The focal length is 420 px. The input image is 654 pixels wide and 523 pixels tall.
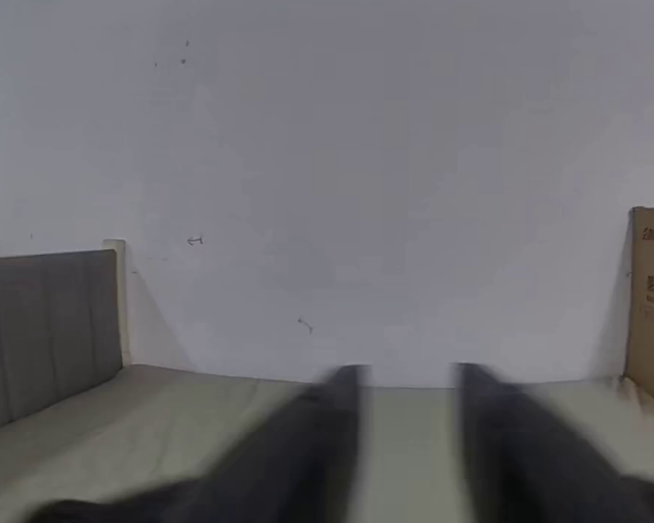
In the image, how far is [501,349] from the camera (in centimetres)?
109.0

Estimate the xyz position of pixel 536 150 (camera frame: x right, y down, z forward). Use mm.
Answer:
(569, -298, 1020)

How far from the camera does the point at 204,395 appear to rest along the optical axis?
107.0cm

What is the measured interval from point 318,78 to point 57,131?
974mm

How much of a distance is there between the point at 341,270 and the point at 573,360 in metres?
0.717

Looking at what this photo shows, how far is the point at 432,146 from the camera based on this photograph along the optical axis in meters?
1.073

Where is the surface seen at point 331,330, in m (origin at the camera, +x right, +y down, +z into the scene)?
(0.009, 0.192, 1.169)

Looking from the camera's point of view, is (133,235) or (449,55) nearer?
(449,55)

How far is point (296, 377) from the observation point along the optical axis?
1199 millimetres

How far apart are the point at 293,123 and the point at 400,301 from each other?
0.575 meters

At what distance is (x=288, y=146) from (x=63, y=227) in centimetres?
86.4

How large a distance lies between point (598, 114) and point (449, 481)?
40.56 inches

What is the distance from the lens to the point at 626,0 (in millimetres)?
902

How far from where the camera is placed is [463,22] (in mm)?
1020

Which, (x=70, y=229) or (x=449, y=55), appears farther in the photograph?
(x=70, y=229)

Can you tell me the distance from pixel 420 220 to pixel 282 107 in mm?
501

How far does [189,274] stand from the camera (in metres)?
1.233

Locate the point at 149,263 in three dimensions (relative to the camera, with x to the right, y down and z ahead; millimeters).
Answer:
(-550, 19, 1255)

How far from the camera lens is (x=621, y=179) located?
3.210 ft

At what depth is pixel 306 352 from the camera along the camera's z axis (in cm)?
118.7

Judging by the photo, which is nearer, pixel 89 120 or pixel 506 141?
pixel 506 141
